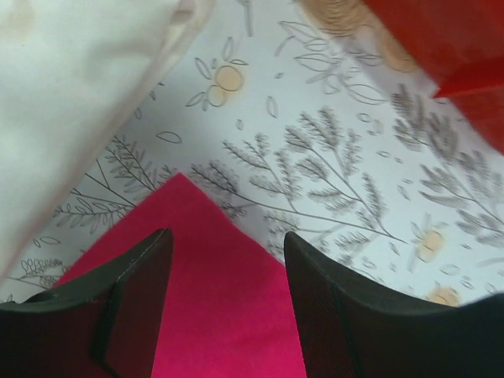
- What's the depth of the cloth @ (228, 338) in this frame? Tell me briefly.
- Maybe 7 in.
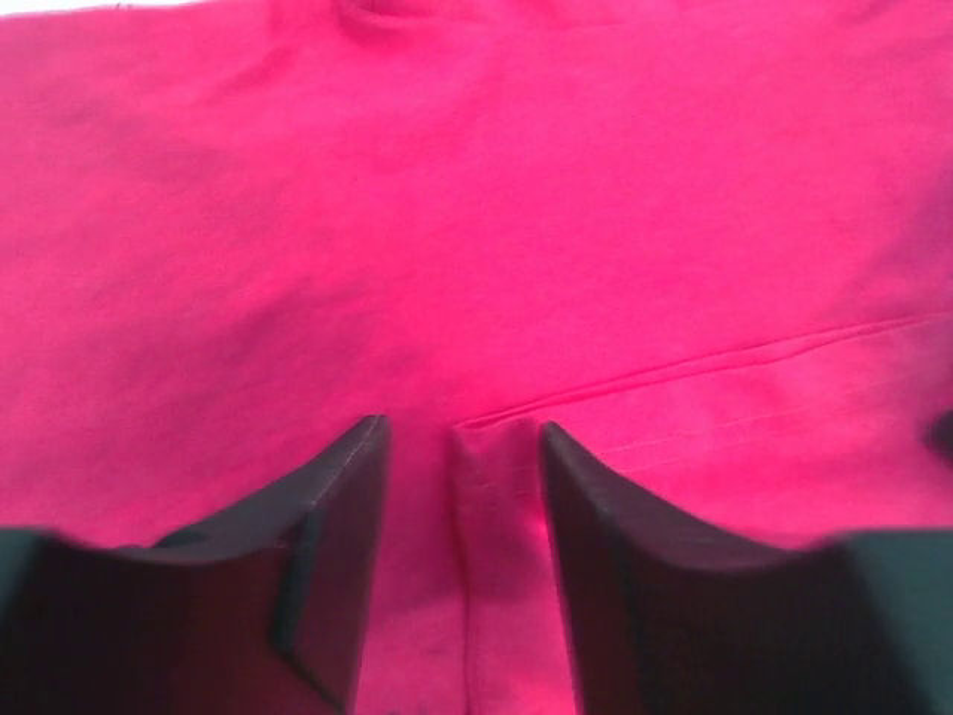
- What's the depth of the cloth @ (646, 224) in this frame? Tell me briefly.
- Maybe 7 in.
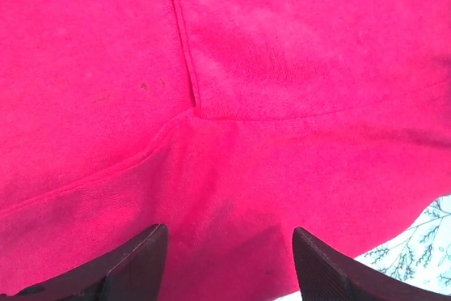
- What's the depth of the cloth @ (234, 121) in this frame? Tell me briefly.
- Maybe 6 in.
